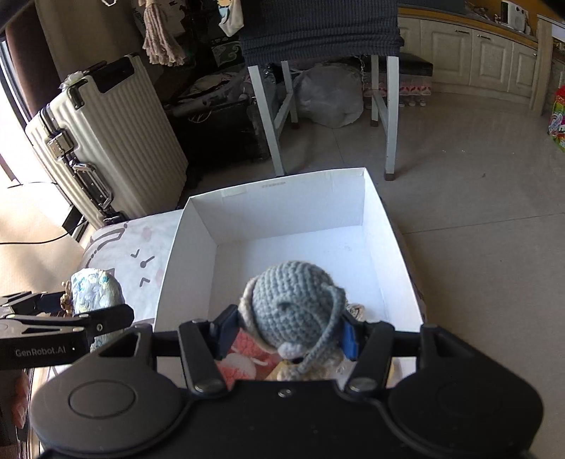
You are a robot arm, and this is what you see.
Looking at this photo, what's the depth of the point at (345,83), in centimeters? 86.7
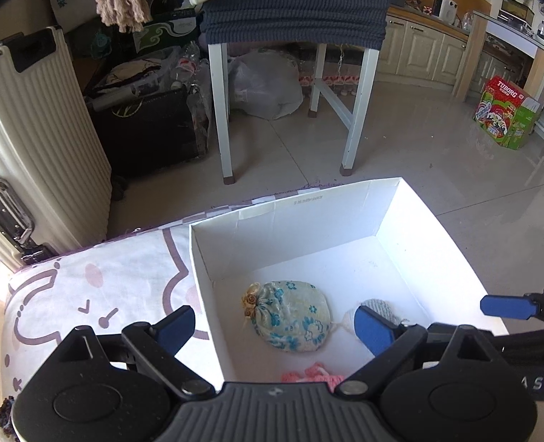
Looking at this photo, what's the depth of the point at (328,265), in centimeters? 33.8
